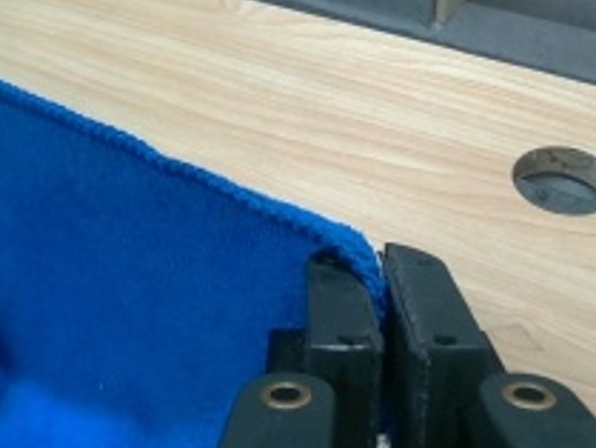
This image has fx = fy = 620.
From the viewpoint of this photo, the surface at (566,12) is 59 inches away.
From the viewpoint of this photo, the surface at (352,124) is 14 inches away.
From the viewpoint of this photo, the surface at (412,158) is 13 inches away.
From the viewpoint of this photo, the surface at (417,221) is 11 inches away.
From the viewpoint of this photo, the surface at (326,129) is 14 inches away.
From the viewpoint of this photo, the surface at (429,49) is 15 inches away.
